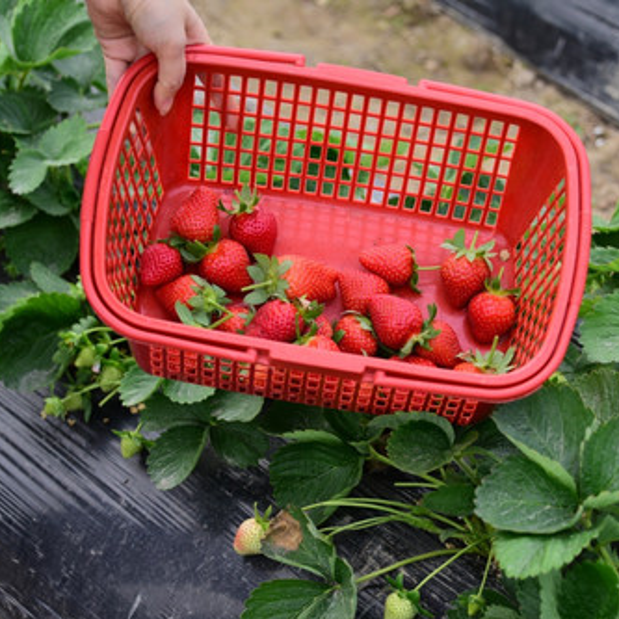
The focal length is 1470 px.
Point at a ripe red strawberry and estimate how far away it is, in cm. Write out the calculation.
Position in the image: (465, 268)
Opposite edges: (456, 307), (474, 233)
Size in the image = sqrt((474 - 456)^2 + (307 - 233)^2) = 76 px
Actual size: about 4.9 cm
Depth = focal length * actual size / size in the image = 1470 * 4.9 / 76 = 94.8 cm
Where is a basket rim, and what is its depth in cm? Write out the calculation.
Position in the image: (341, 361)
Opposite edges: (84, 201), (582, 276)
Size in the image = sqrt((582 - 84)^2 + (276 - 201)^2) = 504 px
Actual size: about 27.9 cm
Depth = focal length * actual size / size in the image = 1470 * 27.9 / 504 = 81.4 cm
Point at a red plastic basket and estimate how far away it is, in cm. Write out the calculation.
Position in the image: (341, 210)
Opposite edges: (88, 184), (586, 244)
Size in the image = sqrt((586 - 88)^2 + (244 - 184)^2) = 502 px
Actual size: about 32.4 cm
Depth = focal length * actual size / size in the image = 1470 * 32.4 / 502 = 94.9 cm
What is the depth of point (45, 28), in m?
1.023
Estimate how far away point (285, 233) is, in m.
0.989
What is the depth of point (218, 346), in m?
0.803
